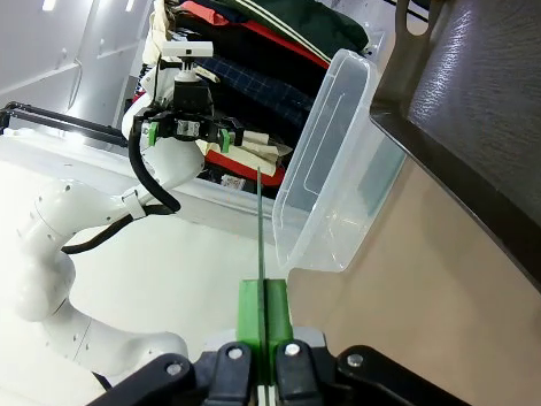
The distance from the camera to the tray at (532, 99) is 23.8 centimeters.
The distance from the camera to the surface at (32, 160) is 174.0 centimeters.
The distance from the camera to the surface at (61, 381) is 224.7 centimeters.
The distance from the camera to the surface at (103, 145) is 217.8 centimeters.
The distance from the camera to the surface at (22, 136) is 189.8 centimeters.
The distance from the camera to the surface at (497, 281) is 32.6 centimeters.
